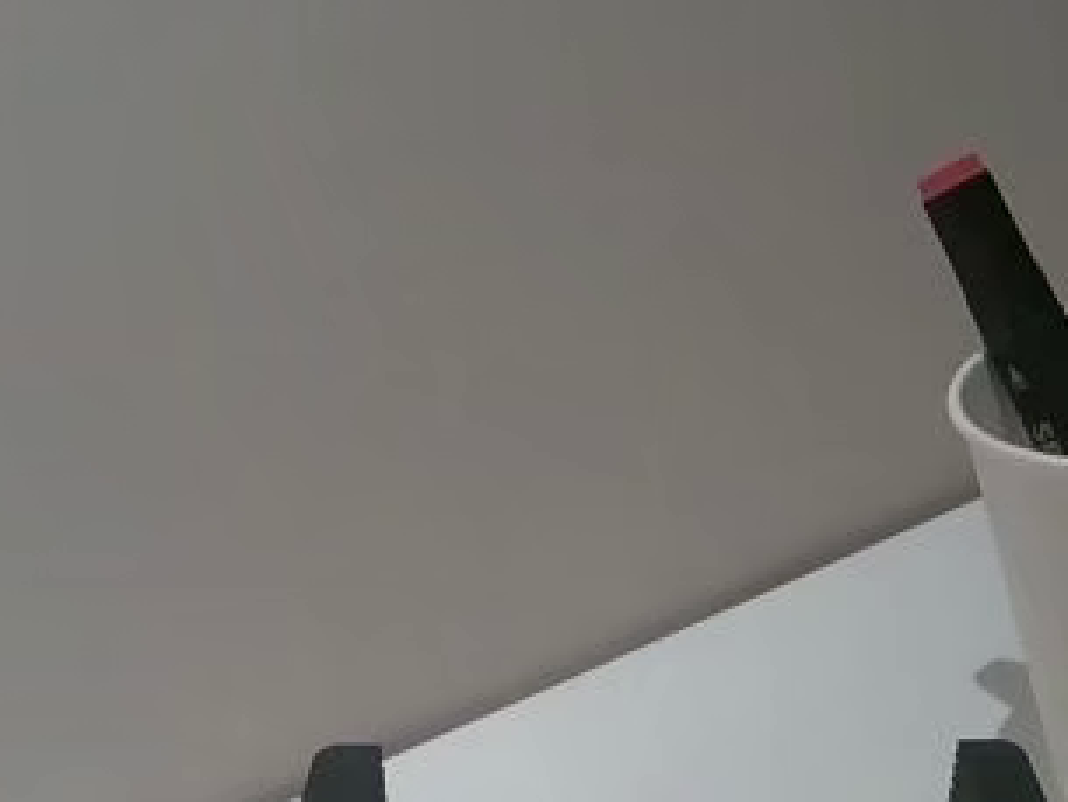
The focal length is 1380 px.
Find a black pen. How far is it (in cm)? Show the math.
Position in the image: (1048, 390)
Endpoints: (980, 337), (1056, 301)
Size in pixels = √((1056 - 980)² + (337 - 301)²) = 84 px
Actual size ≈ 1.7 cm
Depth = focal length × actual size / size in pixels = 1380 × 1.7 / 84 = 27.9 cm
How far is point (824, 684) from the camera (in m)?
0.405
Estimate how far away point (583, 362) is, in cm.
41.4
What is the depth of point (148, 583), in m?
0.384
